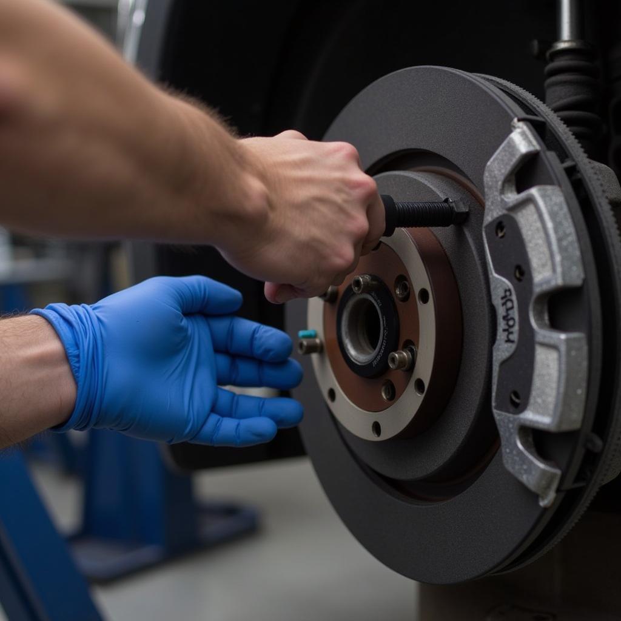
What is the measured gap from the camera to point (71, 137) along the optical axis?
43 centimetres

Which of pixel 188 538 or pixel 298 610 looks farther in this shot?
pixel 188 538

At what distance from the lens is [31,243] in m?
3.92

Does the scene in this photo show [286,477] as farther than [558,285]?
Yes

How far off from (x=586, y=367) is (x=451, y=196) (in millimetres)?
207

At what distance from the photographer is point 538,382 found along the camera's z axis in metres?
0.52

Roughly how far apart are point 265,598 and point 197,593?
168 millimetres

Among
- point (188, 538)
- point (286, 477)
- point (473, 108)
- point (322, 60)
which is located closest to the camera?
point (473, 108)

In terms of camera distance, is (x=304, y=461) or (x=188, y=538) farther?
(x=304, y=461)

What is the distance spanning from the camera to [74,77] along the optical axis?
1.38ft

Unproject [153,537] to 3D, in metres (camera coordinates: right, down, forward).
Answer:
(-0.40, 0.58, 1.79)

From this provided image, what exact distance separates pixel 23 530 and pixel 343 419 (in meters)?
0.68

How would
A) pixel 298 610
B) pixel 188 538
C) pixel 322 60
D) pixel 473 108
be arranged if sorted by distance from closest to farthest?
pixel 473 108, pixel 322 60, pixel 298 610, pixel 188 538

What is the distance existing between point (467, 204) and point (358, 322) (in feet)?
0.61

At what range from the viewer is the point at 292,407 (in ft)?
2.72

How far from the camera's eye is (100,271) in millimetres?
1919

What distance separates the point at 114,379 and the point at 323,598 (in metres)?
0.93

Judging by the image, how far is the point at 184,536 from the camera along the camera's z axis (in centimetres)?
179

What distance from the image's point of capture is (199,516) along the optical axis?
1.88 metres

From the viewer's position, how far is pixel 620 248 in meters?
0.54

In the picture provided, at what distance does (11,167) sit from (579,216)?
393 mm

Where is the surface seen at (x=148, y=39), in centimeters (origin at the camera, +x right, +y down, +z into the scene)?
(-23, -38, 100)

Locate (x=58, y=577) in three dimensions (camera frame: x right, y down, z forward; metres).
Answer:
(-0.41, 0.43, 1.15)
